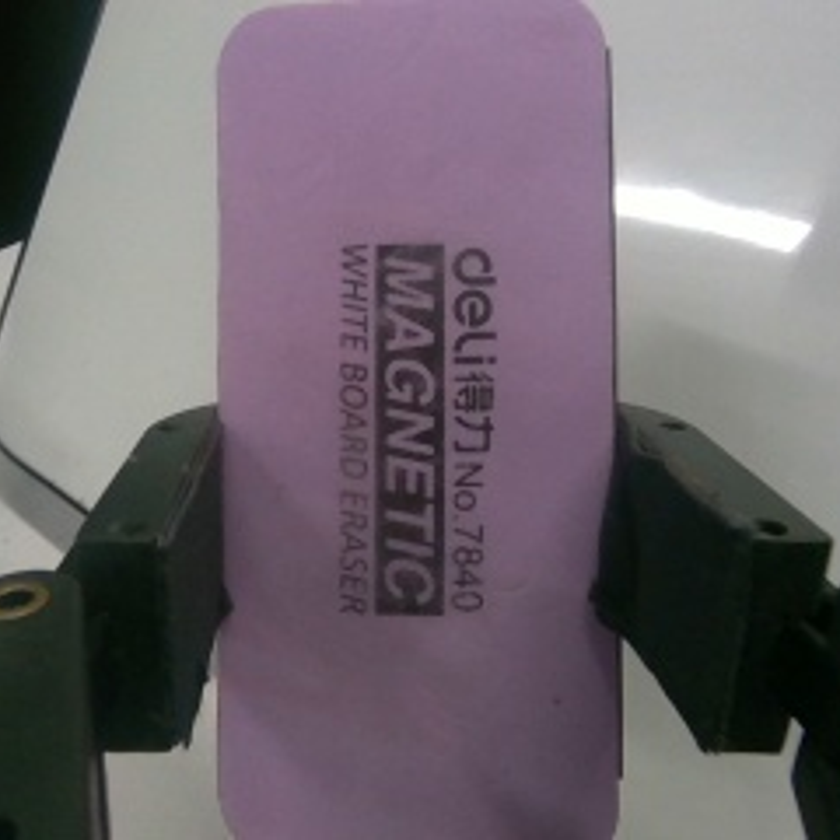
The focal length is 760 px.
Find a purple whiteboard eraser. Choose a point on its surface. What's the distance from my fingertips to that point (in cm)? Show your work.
Where the fingertips would meet: pixel (405, 463), depth ≈ 11.2 cm
Purple whiteboard eraser: pixel (421, 666), depth ≈ 8.9 cm
Ahead = object depth - fingertip depth = 8.9 - 11.2 = -2.3 cm
Right of the fingertips ≈ 0.0 cm
Down from the fingertips ≈ 2.2 cm
Straight-line distance = sqrt(ahead^2 + right^2 + down^2) = sqrt((-2.3)^2 + 0.0^2 + 2.2^2) = 3.2 cm
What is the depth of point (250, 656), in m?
0.092
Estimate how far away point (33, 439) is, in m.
0.292
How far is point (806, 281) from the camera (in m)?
0.154
